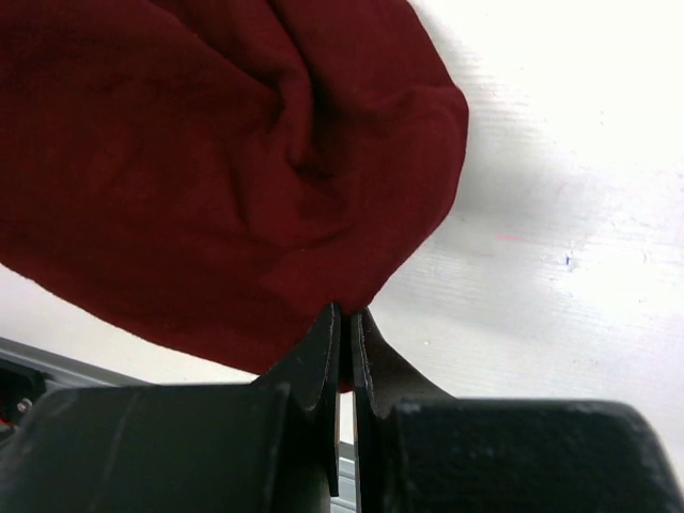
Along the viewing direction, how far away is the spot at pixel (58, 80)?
217 millimeters.
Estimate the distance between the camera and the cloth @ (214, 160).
222 millimeters.
